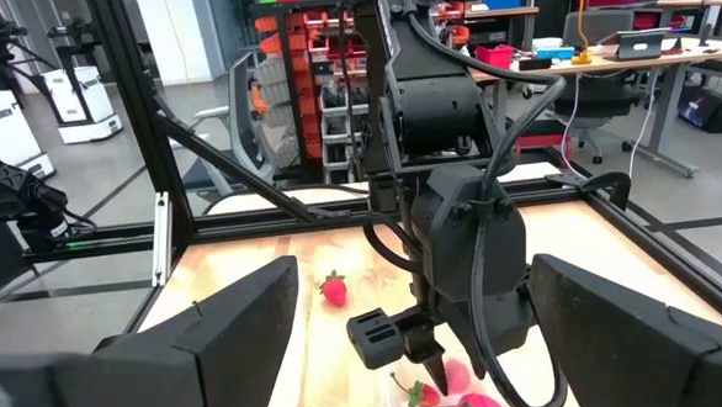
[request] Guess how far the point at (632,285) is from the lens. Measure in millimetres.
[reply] Approximately 504 millimetres.
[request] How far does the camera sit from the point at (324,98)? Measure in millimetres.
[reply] Depth: 2474 millimetres.
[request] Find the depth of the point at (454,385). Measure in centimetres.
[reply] Around 38.4 centimetres.
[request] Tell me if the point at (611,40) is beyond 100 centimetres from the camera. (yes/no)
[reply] yes
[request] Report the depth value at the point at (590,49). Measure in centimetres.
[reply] It's roughly 234.1 centimetres from the lens.
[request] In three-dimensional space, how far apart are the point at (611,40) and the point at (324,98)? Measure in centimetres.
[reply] Looks like 172.0 centimetres.
